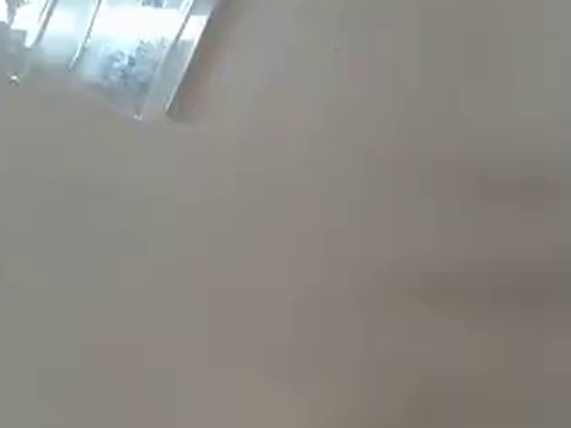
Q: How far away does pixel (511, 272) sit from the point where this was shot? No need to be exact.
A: 63 centimeters
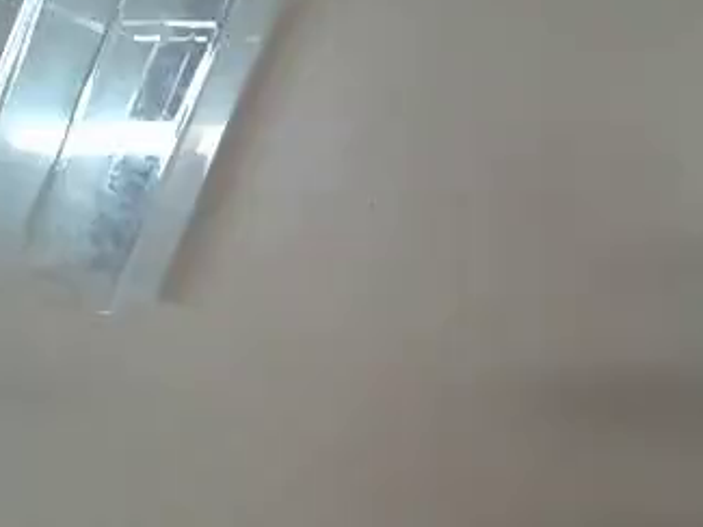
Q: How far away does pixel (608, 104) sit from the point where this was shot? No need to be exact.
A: 54 centimeters
